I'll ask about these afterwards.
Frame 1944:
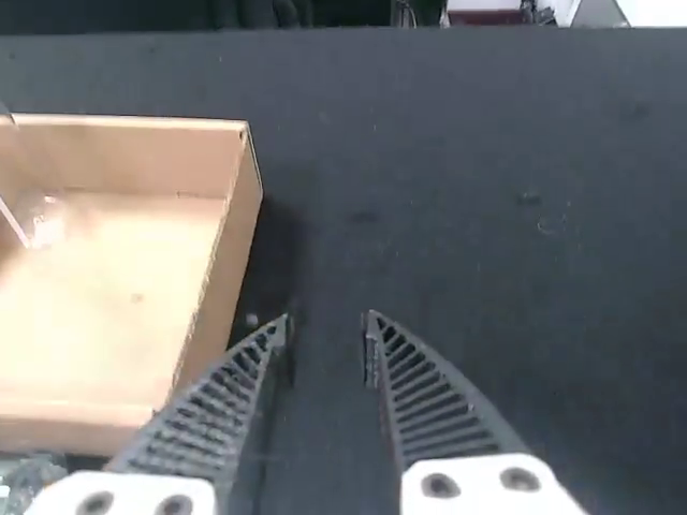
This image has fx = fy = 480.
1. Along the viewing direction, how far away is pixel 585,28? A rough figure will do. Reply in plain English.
The estimated depth of pixel 585,28 from the camera is 35 cm.
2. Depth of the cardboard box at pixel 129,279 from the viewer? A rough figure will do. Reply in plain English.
The distance from the camera to the cardboard box at pixel 129,279 is 24 cm.
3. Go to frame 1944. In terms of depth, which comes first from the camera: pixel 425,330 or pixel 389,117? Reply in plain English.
Comparing pixel 425,330 with pixel 389,117, the nearer to the camera is pixel 425,330.
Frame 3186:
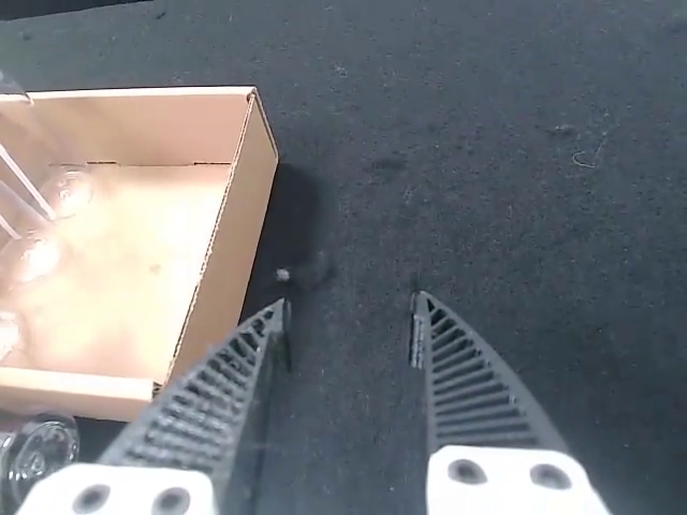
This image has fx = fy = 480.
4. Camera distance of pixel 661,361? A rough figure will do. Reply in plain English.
The distance between the camera and pixel 661,361 comes out to 21 cm.
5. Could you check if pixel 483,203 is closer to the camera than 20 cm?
no
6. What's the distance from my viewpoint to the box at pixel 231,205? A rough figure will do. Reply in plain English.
Relative to the camera, the box at pixel 231,205 sits at a depth of 23 cm.
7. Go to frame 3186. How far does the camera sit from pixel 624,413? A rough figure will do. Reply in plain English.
Pixel 624,413 appears at a camera distance of 20 cm.
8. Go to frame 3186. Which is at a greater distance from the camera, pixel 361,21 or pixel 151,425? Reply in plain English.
Of the two, pixel 361,21 and pixel 151,425, the farther is pixel 361,21.
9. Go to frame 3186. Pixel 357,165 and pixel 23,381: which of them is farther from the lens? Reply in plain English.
From the camera's viewpoint, the farther of pixel 357,165 and pixel 23,381 is pixel 357,165.
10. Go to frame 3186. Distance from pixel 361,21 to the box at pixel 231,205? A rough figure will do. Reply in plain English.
distance from the box at pixel 231,205 to pixel 361,21 is roughly 22 cm
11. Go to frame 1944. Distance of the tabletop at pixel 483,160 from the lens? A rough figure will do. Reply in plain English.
Seen from the camera, the tabletop at pixel 483,160 lies at a depth of 28 cm.
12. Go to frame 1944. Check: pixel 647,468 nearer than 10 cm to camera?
no
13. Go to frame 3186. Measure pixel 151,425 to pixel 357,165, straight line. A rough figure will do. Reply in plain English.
Between pixel 151,425 and pixel 357,165, the distance is 23 cm.
